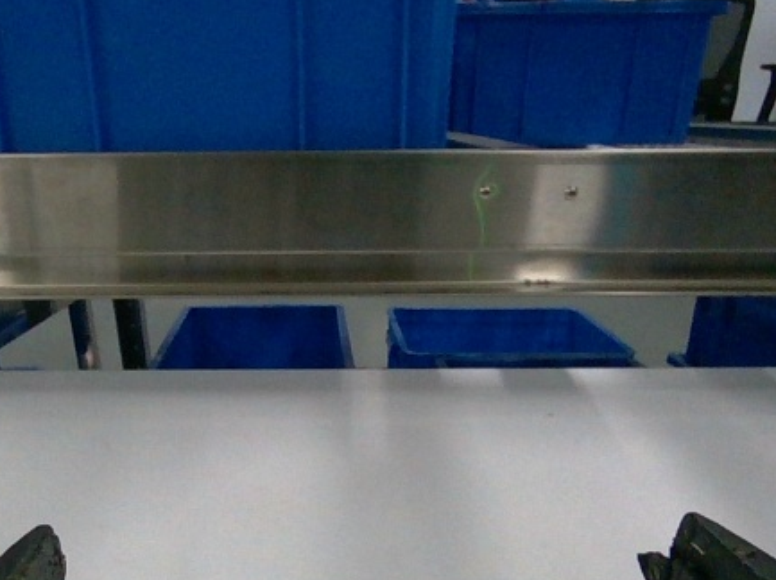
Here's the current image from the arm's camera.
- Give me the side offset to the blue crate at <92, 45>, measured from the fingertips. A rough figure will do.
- 0.14 meters to the left
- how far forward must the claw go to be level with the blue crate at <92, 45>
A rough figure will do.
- about 0.43 meters
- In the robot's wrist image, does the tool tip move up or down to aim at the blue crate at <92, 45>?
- up
